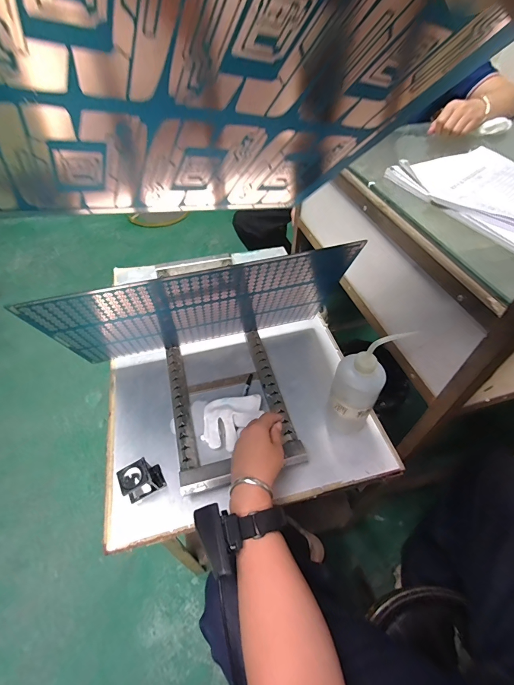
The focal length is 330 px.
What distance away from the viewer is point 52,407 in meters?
1.16

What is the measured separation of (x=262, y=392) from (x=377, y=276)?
0.30 m

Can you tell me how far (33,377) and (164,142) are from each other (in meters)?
1.23

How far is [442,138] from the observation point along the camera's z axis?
0.68m

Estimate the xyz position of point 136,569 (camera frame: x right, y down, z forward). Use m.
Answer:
(-0.308, 0.582, 0.852)

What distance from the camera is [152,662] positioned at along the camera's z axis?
750 millimetres

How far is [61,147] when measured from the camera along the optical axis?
0.25 meters

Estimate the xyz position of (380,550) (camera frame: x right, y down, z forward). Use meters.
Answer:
(0.328, 0.550, 0.881)

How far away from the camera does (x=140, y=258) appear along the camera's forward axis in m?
1.78

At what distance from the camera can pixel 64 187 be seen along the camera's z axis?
304 millimetres

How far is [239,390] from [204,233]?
137.4 centimetres

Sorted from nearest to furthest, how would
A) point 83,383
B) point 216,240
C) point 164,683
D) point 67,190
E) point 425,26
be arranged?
point 425,26, point 67,190, point 164,683, point 83,383, point 216,240

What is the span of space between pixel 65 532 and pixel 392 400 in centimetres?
97.5

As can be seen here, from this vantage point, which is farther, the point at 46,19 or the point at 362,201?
the point at 362,201

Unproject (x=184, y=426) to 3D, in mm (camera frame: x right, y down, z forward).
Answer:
(-122, 141, 563)

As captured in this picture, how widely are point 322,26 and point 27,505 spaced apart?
1.24 m

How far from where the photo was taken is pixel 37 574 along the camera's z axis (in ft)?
2.82

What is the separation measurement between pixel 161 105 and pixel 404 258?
1.337ft

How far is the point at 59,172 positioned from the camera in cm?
27.9

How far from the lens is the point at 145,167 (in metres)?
0.30

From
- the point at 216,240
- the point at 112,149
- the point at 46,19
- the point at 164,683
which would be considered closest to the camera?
the point at 46,19

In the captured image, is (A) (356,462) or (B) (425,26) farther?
(A) (356,462)

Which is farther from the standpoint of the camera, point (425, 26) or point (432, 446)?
point (432, 446)
